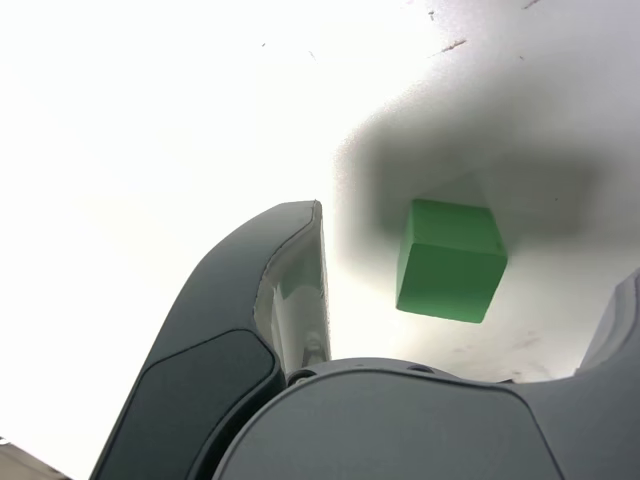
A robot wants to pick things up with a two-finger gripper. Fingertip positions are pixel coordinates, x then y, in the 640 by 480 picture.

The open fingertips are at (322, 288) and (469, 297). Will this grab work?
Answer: No

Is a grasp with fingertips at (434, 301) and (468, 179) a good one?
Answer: Yes

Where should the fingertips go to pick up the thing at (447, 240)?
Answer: [[361, 245], [526, 257]]

